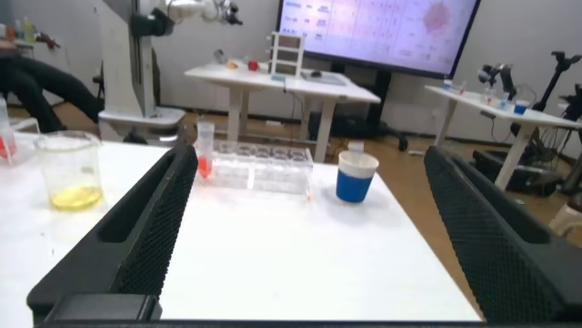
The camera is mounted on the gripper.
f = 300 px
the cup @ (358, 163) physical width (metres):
0.064
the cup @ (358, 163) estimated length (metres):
0.103
